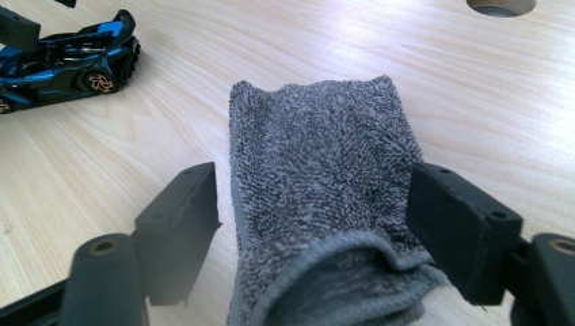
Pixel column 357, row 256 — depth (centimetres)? approx. 9.2 centimeters
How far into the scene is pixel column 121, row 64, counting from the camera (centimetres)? approx. 23.3 centimeters
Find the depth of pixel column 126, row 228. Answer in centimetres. approx. 16.6 centimeters
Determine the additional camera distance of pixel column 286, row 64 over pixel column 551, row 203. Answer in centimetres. approx. 8.7 centimeters
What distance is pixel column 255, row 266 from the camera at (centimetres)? approx. 8.6 centimeters
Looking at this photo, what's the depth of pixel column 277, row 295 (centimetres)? approx. 8.3 centimeters
